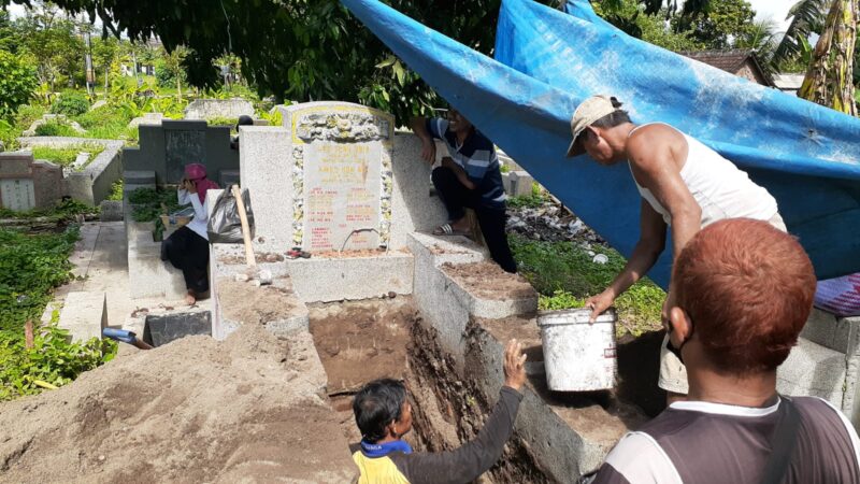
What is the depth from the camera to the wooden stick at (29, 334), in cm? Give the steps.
Edges: (28, 320), (29, 348)
Actual size parallel to the image plane ≈ 19.5 cm
Apparent size = √((29 − 28)² + (348 − 320)²) = 28 px
Focal length ≈ 650 px
Distance = focal length × actual size / apparent size = 650 × 19.5 / 28 = 452.7 cm
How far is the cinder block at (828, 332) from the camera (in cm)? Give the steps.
Edges: (804, 327), (848, 342)
Actual size parallel to the image plane ≈ 28.1 cm
Apparent size = √((848 − 804)² + (342 − 327)²) = 46 px
Distance = focal length × actual size / apparent size = 650 × 28.1 / 46 = 397.1 cm
